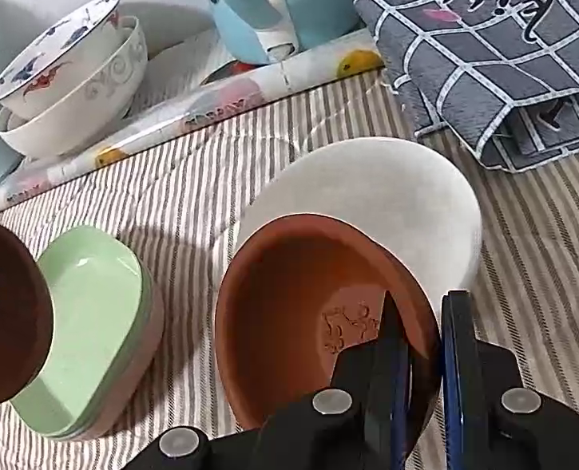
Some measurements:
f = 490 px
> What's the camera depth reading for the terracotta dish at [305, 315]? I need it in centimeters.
About 14.1 cm.
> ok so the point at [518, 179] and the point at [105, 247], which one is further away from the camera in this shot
The point at [105, 247].
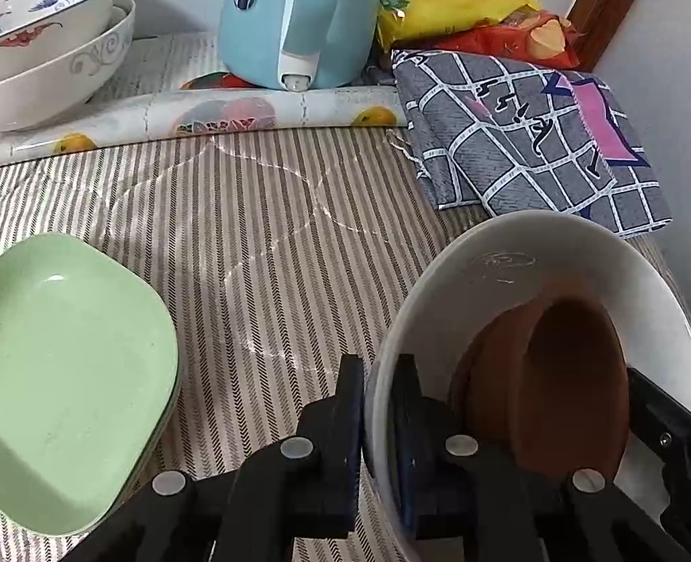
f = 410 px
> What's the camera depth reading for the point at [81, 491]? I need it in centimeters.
About 15.4 cm.
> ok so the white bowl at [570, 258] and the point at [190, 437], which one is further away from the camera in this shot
The point at [190, 437].
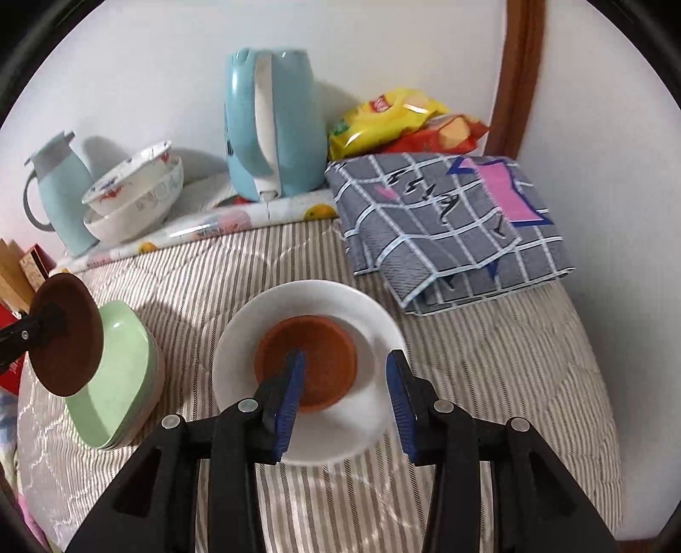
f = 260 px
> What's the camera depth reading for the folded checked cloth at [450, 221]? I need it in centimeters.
About 25.2 cm.
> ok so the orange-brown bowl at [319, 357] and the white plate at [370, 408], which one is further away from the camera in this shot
The orange-brown bowl.
